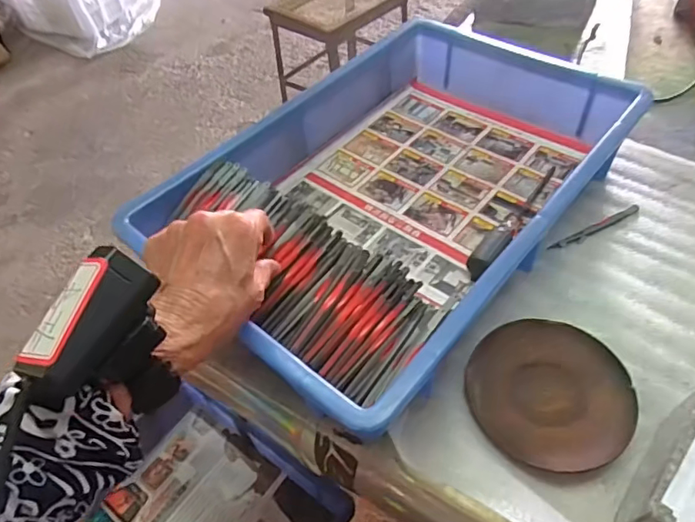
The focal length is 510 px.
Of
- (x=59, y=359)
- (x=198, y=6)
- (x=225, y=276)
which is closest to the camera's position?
(x=59, y=359)

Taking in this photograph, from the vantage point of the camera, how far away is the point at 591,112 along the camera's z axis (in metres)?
0.520

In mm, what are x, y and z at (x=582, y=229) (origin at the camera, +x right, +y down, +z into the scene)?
(219, -30, 470)

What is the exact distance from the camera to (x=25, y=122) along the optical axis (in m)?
1.651

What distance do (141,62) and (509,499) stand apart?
6.187 feet

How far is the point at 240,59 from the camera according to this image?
1784 millimetres

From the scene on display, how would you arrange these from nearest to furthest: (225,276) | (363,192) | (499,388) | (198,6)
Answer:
1. (225,276)
2. (499,388)
3. (363,192)
4. (198,6)

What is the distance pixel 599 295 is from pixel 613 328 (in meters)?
0.034

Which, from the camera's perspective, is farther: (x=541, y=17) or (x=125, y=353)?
(x=541, y=17)

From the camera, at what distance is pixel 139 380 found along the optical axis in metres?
0.270

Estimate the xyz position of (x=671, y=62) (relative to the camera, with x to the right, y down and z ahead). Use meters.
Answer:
(0.422, -0.258, 0.650)

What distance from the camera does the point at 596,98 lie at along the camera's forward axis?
50.9 cm

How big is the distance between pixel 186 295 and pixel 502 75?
44.4 centimetres

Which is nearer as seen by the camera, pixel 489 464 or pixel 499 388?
pixel 489 464

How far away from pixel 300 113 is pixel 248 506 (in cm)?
46.1

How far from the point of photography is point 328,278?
1.298ft

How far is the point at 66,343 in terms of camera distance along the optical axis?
0.231 m

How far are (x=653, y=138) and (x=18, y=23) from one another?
2.172m

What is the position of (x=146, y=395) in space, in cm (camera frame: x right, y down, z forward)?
(-10.7, 7.2, 27.5)

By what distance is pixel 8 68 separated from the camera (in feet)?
6.143

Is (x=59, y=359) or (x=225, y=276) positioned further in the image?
(x=225, y=276)

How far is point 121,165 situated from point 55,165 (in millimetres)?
195

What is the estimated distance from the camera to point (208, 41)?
1.916 metres
